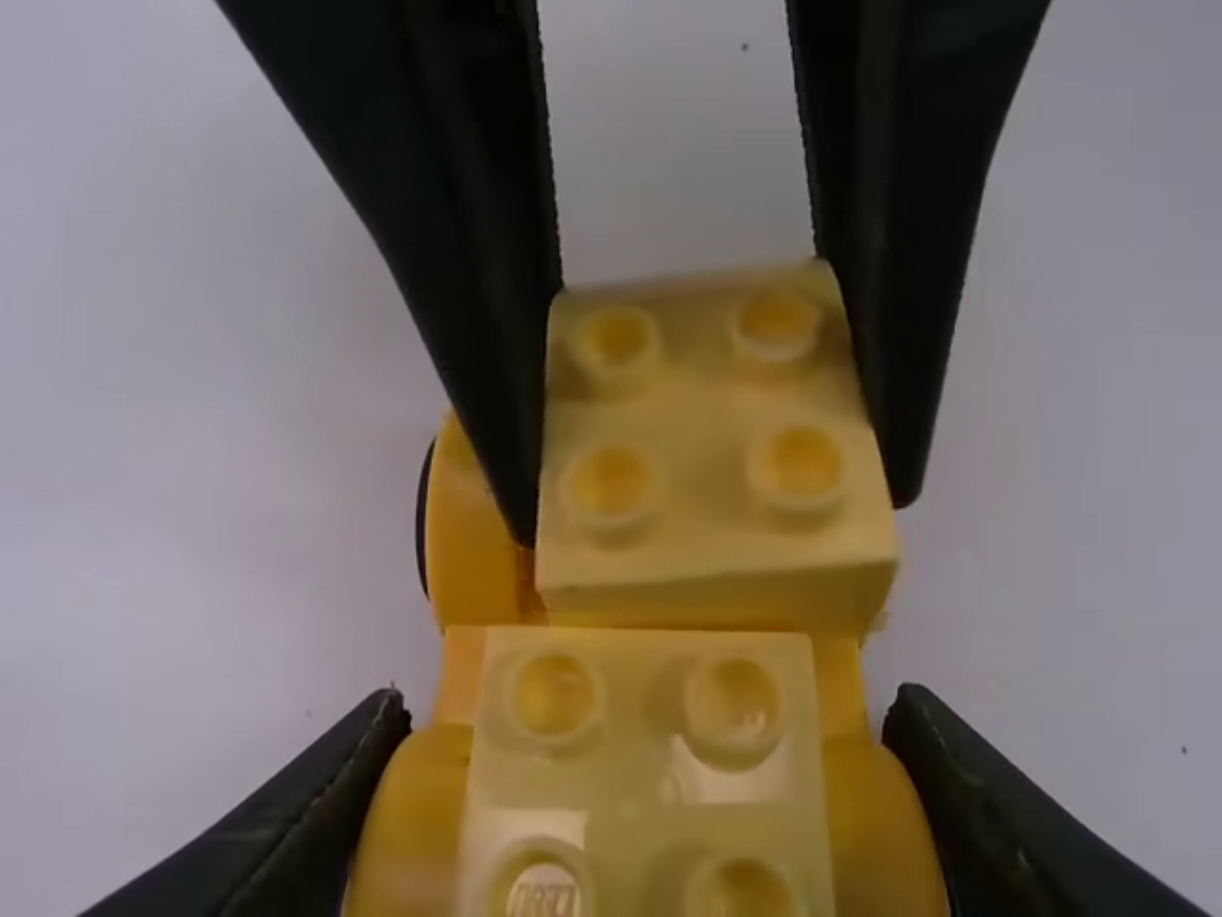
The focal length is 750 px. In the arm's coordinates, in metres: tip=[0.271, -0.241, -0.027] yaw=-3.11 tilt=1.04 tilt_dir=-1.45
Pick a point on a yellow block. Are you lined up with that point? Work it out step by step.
Yellow block: at (709, 407)
Where the gripper would land if lowered vertically: (631, 736)
Error right in the picture ≈ 0.015 m
Error up in the picture ≈ 0.022 m
Picture right, in the arm's axes = (cos(yaw), sin(yaw)) = (cos(-3.11), sin(-3.11)) = (-1.000, -0.032)
Picture up, in the arm's axes = (-sin(yaw), cos(yaw)) = (0.032, -1.000)
Move = error right × picture right + error up × picture up = 0.015 × (-1.000, -0.032) + 0.022 × (0.032, -1.000) = (-0.014, -0.022) m
New position = tip + move = (0.271, -0.241) + (-0.014, -0.022) = (0.257, -0.263) m
Length of the move = √((-0.014)² + (-0.022)²) = 0.026 m
Lined up (within 0.02 m)? 0.026 ≥ 0.02, so no
